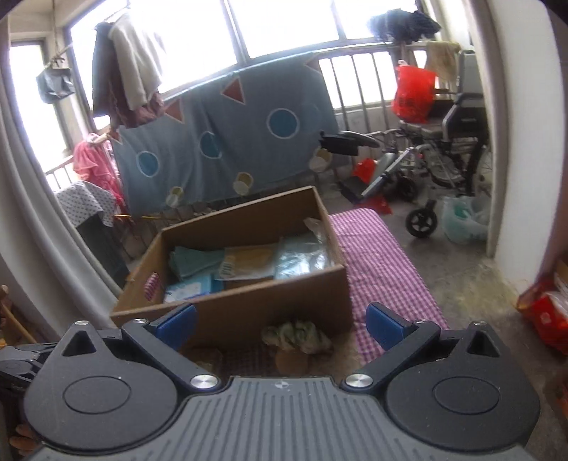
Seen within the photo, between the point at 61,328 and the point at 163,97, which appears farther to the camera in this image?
the point at 163,97

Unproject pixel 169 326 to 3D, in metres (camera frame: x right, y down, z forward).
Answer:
(-0.046, 0.034, 0.098)

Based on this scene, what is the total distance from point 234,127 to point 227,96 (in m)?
0.224

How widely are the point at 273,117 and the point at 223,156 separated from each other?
1.464 feet

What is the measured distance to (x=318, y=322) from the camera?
34.8 centimetres

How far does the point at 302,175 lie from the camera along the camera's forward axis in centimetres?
186.6

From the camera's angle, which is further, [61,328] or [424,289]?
[61,328]

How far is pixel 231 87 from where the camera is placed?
152.3 centimetres

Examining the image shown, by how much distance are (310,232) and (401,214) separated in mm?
1060

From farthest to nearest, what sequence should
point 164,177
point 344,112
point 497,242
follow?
1. point 164,177
2. point 344,112
3. point 497,242

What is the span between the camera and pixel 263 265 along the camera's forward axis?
0.534 m

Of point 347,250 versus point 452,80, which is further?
point 452,80

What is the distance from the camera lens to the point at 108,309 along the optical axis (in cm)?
112.8

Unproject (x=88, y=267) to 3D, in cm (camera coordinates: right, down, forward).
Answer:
(-99.3, 13.1, 109.0)

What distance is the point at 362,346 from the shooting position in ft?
1.097

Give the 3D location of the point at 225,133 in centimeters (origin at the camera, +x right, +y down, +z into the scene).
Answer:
(-38.8, -75.2, 169.4)

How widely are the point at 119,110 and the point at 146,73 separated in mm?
252

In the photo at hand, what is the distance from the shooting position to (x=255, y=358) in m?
0.365

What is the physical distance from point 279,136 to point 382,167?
84.1 cm

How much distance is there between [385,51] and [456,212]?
117.6cm

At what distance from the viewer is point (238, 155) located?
177.9 cm

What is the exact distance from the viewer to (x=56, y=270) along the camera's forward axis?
898 millimetres

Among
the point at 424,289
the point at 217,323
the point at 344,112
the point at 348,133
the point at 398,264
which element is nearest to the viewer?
the point at 217,323
